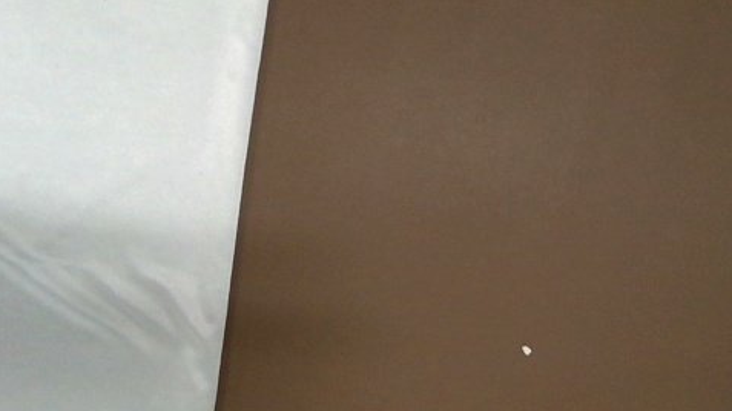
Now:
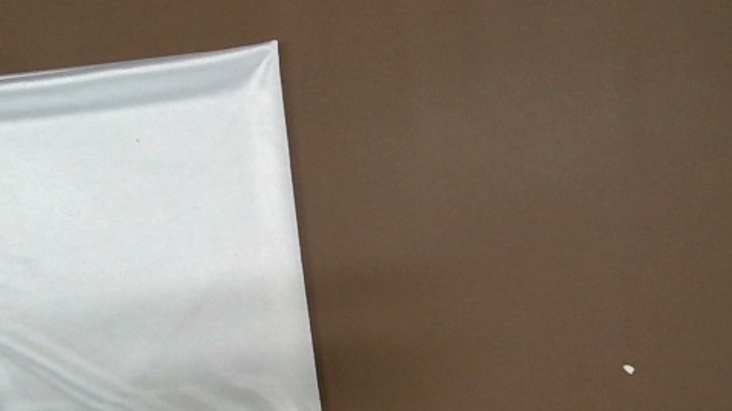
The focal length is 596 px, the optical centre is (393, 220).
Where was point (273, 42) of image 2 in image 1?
out of view
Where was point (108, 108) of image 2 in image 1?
out of view
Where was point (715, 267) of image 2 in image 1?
[629, 277]
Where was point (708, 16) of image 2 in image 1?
[687, 45]
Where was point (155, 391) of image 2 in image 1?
[58, 260]
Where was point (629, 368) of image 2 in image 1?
[528, 350]
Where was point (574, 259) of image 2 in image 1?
[506, 236]
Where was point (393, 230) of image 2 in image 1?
[344, 162]
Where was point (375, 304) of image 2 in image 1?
[306, 229]
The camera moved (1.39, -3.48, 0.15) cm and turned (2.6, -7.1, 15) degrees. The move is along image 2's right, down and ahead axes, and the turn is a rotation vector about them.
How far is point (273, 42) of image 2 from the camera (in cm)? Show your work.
Match in image 1: out of view, so can't triangulate
Estimated depth ≈ 57.6 cm
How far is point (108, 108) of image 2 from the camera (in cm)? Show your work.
Match in image 1: out of view, so can't triangulate
Estimated depth ≈ 58.4 cm
